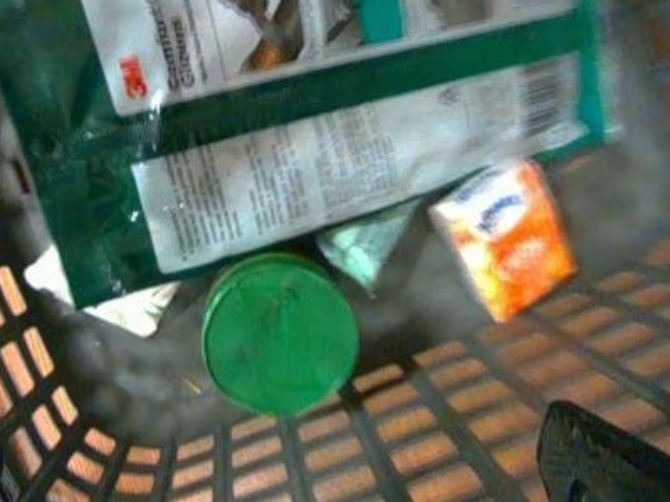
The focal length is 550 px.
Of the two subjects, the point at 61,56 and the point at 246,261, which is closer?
the point at 61,56

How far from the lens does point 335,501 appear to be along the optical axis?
0.744 feet

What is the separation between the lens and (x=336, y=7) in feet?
0.789

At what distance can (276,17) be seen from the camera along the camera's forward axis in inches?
9.08

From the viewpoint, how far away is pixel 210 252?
24.2 cm

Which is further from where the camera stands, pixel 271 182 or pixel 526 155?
pixel 526 155

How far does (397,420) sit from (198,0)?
0.208m

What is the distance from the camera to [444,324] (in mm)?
329

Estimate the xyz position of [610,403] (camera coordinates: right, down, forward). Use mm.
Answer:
(110, 61, 232)

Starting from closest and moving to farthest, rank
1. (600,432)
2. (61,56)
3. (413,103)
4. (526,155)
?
1. (600,432)
2. (61,56)
3. (413,103)
4. (526,155)

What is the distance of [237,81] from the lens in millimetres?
230

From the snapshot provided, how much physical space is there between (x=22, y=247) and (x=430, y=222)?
0.227 metres

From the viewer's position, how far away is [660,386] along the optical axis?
0.763ft

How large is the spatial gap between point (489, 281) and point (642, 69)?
0.468 feet

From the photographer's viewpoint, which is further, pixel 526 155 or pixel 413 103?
pixel 526 155

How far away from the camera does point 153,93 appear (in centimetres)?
21.7

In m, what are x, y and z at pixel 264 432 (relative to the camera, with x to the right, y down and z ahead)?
(-0.038, 0.096, 0.289)

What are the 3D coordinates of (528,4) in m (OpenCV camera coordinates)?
(0.097, -0.125, 0.285)

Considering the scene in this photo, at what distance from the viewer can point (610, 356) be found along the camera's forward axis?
261 mm

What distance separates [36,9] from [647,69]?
0.304 meters

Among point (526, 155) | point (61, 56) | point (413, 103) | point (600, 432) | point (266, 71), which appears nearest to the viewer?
point (600, 432)

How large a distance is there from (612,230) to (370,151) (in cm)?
16.8

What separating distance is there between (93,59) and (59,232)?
0.238 feet
